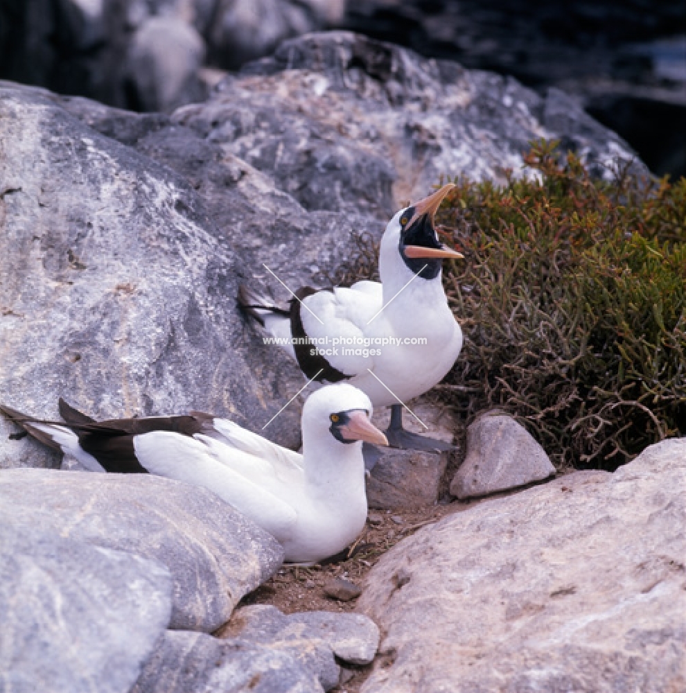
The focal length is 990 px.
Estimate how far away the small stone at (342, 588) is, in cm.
415.2
